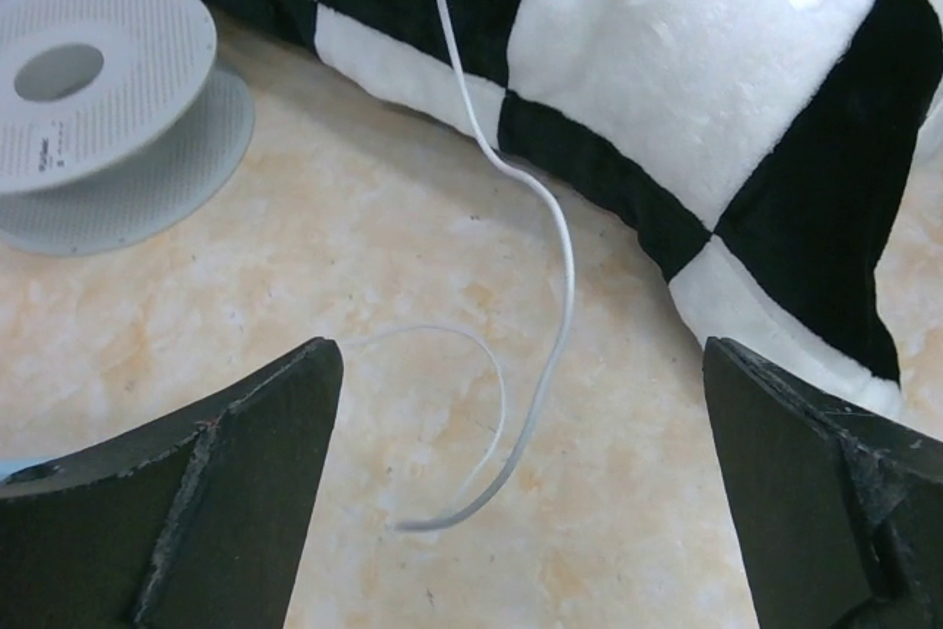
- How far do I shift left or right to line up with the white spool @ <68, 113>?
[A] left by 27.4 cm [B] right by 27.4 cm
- [A] left by 27.4 cm
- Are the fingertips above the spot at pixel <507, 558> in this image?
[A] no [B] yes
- [B] yes
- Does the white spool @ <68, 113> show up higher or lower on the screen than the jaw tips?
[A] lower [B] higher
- [B] higher
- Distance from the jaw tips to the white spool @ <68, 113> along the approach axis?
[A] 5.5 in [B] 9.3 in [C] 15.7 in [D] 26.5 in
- [B] 9.3 in
